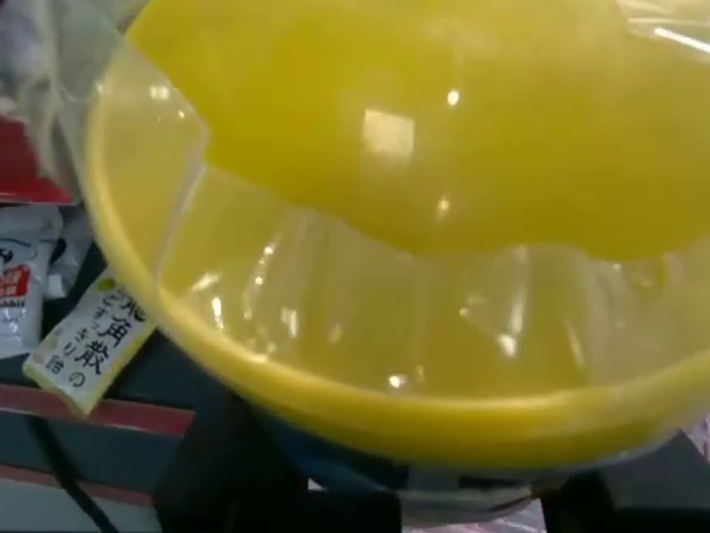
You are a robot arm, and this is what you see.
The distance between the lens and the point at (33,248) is 69.2 cm.
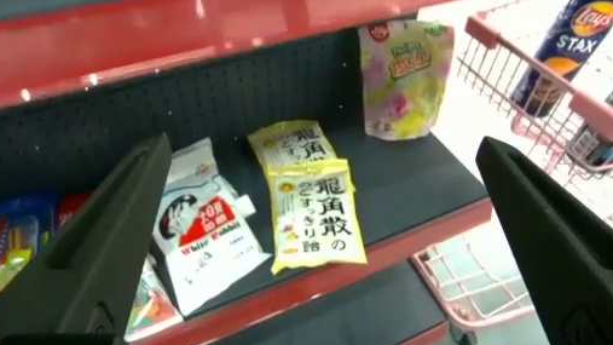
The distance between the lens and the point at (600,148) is 52.8 cm.
